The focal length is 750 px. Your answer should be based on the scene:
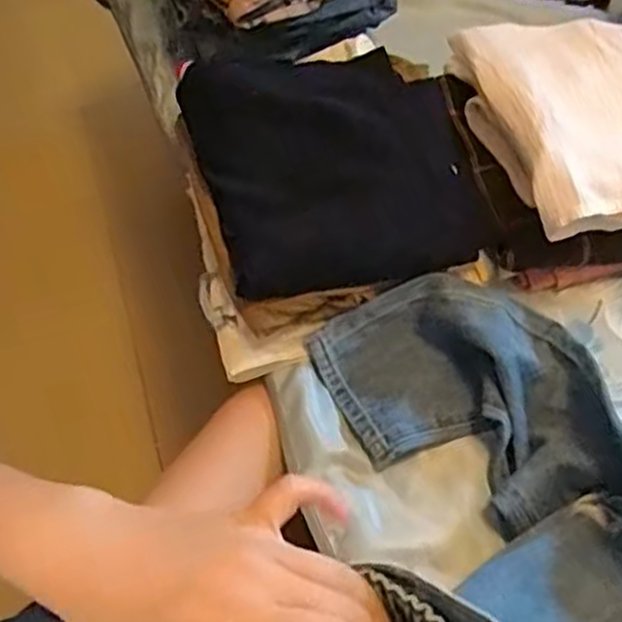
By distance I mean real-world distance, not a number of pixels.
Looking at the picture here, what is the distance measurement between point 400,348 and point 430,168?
0.175 metres

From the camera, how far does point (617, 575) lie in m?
0.554

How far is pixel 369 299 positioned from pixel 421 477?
0.549ft

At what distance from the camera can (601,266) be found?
74.7cm

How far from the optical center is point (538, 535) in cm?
59.9

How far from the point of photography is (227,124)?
763 millimetres

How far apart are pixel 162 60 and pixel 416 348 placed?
463 mm

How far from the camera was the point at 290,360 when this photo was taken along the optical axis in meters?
0.707

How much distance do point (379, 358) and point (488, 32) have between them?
38.0 centimetres

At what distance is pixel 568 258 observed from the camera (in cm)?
71.6

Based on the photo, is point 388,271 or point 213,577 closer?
point 213,577

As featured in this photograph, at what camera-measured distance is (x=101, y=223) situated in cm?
107.7

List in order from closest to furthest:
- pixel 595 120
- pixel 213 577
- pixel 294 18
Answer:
pixel 213 577 < pixel 595 120 < pixel 294 18

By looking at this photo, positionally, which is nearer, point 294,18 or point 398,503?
point 398,503

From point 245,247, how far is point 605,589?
420mm

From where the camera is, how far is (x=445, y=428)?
26.60 inches

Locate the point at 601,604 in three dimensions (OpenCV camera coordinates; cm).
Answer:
(20.9, 21.0, 53.3)

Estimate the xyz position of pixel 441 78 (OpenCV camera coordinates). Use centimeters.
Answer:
(14.8, -26.3, 83.0)

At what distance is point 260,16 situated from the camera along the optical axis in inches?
30.88

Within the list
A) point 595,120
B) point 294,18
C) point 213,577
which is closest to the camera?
point 213,577

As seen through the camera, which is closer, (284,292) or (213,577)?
(213,577)

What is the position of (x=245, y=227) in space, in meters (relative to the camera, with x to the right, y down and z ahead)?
(-0.062, -0.080, 0.720)

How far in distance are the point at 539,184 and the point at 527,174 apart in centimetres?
4.6
